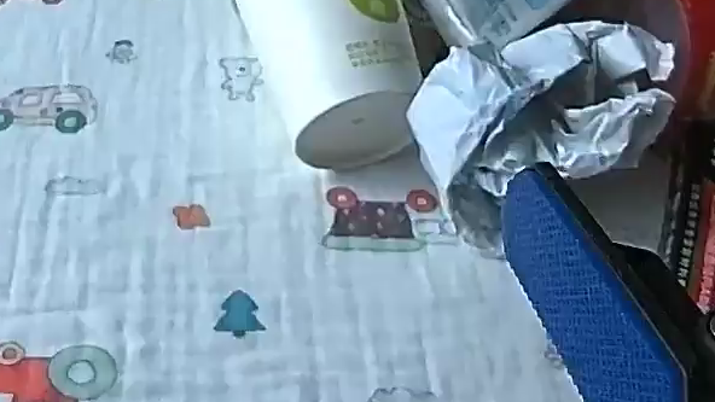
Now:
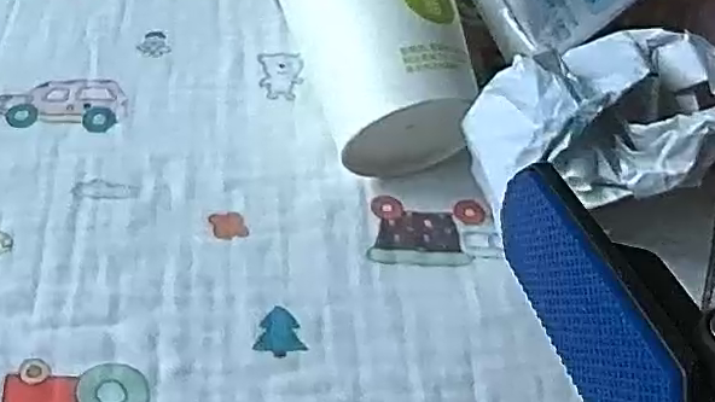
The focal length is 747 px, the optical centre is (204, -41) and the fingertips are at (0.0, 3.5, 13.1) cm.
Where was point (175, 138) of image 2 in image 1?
[143, 138]
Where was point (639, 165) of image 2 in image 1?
[574, 147]
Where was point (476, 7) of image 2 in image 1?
[424, 8]
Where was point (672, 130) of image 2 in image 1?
[605, 113]
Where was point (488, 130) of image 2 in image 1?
[429, 119]
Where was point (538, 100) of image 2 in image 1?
[472, 88]
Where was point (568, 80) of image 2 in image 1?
[502, 69]
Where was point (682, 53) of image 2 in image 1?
[621, 43]
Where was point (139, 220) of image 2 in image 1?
[107, 214]
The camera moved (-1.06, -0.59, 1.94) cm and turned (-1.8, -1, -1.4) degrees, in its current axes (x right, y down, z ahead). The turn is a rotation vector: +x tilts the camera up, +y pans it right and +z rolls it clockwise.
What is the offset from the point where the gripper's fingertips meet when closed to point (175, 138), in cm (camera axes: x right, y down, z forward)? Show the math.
Same point in image 1: (143, 138)
Lens distortion: small
Without the rotation = (143, 138) rotated by (1.8, 1, 1.4) degrees = (152, 112)
Shift in y = 112 - 138 = -26 px
Pixels from centre = 112 - (-41) = 153 px
Depth = (focal length * move down - pixels from centre * move ahead) / shift = (747 * (-0.59) - 153 * 1.94) / (-26) = (-440.73 - 296.82) / (-26) = -737.55 / (-26) = 28.4 cm
Right of the camera = (x - centre x) * depth / focal length = (175 - 204) * 28.4 / 747 = -1.1 cm
Down from the camera = (y - centre y) * depth / focal length = (138 - (-41)) * 28.4 / 747 = 6.8 cm
Offset = (right, down, depth) - fingertips = (-1.1, 6.8, 28.4) - (0.0, 3.5, 13.1) = (-1.1, 3.3, 15.3) cm
Between the fingers? no
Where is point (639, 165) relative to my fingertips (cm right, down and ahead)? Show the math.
Same point in image 1: (574, 147)
Lens distortion: too large to triangulate
Depth ≈ 18.8 cm
Right of the camera ≈ 12.9 cm
Down from the camera ≈ 6.1 cm
Offset = (right, down, depth) - fingertips = (12.9, 6.1, 18.8) - (0.0, 3.5, 13.1) = (12.9, 2.6, 5.7) cm
Between the fingers? no
